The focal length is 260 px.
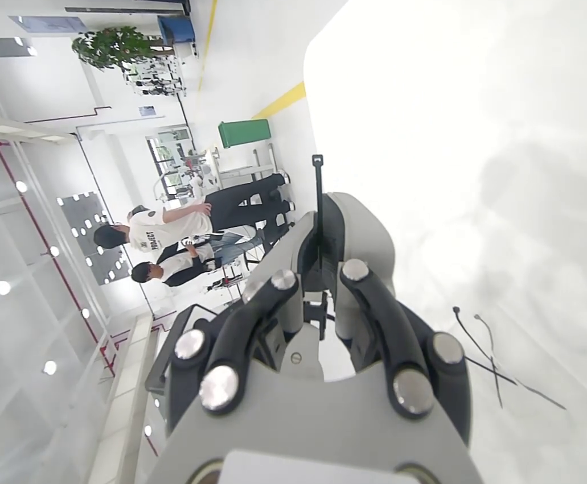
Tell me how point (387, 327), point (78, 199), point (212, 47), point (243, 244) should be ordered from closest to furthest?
point (387, 327), point (243, 244), point (212, 47), point (78, 199)

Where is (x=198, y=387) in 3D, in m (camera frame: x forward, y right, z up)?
(0.070, -0.022, -0.035)

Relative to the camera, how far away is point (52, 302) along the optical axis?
5054mm

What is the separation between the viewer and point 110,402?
5262 mm

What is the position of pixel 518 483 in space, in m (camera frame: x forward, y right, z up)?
(0.269, 0.231, -0.244)

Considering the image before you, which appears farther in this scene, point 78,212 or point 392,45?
point 78,212

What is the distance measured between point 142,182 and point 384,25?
22.567 feet

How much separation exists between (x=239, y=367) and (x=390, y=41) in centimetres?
29.8

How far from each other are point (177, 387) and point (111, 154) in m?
7.173

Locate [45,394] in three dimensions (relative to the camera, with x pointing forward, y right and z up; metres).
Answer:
(4.377, -3.530, -2.150)

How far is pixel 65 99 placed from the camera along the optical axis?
202.95 inches

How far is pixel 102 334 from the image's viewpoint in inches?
232.67

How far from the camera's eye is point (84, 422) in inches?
189.24

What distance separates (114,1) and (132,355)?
20.311 feet

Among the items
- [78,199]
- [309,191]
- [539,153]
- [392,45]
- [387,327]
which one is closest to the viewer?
[387,327]

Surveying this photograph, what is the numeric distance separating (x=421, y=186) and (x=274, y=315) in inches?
9.07

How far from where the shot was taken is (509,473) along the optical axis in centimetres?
27.7

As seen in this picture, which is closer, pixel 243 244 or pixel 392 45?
pixel 392 45

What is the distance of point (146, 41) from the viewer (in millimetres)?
4076

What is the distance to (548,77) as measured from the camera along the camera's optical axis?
0.427ft

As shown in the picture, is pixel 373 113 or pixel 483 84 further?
pixel 373 113

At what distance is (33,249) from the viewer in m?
5.045

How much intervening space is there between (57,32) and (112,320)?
536.8 centimetres
